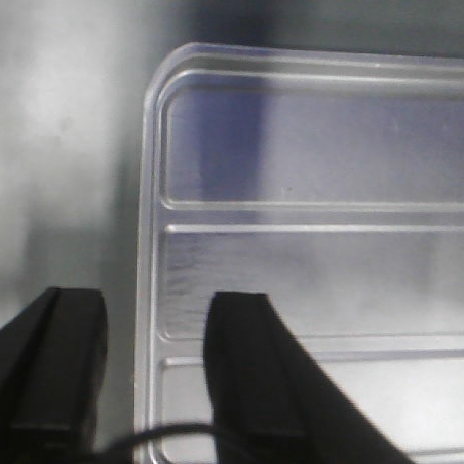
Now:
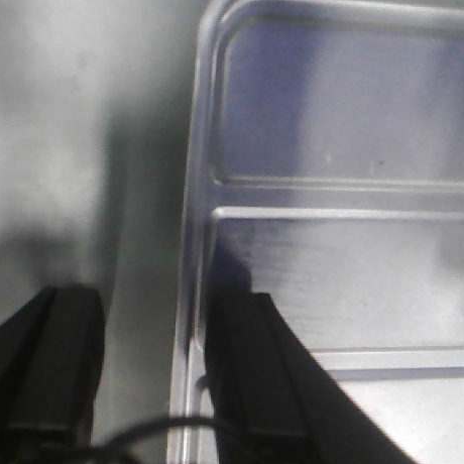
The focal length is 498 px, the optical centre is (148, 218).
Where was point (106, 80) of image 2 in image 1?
[83, 137]
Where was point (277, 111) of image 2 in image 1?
[211, 154]
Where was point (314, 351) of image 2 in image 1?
hidden
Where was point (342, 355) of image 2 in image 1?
hidden
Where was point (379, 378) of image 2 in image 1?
hidden
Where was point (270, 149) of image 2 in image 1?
[209, 182]
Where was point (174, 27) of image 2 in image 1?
[130, 97]
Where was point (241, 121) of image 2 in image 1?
[185, 162]
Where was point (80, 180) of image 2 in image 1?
[66, 212]
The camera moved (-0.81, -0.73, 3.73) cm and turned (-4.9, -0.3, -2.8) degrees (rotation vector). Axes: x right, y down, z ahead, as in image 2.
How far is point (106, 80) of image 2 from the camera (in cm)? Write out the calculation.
Match in image 1: (83, 137)
Lens distortion: small
With the camera's turn undone = (83, 137) rotated by (4.9, 0.3, 2.8) degrees = (90, 90)
Parallax in x = 90 − 106 = -16 px
Pixels from centre = 90 − 148 = -58 px
Depth = (focal length × move right − pixels from centre × move ahead) / parallax = (498 × (-0.81) − (-58) × 3.73) / (-16) = (-403.38 − (-216.34)) / (-16) = -187.04 / (-16) = 11.7 cm
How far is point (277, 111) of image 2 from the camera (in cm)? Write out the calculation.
Match in image 1: (211, 154)
Lens distortion: small
With the camera's turn undone = (211, 154) rotated by (4.9, 0.3, 2.8) degrees = (219, 113)
Parallax in x = 219 − 277 = -58 px
Pixels from centre = 219 − 148 = 71 px
Depth = (focal length × move right − pixels from centre × move ahead) / parallax = (498 × (-0.81) − 71 × 3.73) / (-58) = (-403.38 − 264.83) / (-58) = -668.21 / (-58) = 11.5 cm
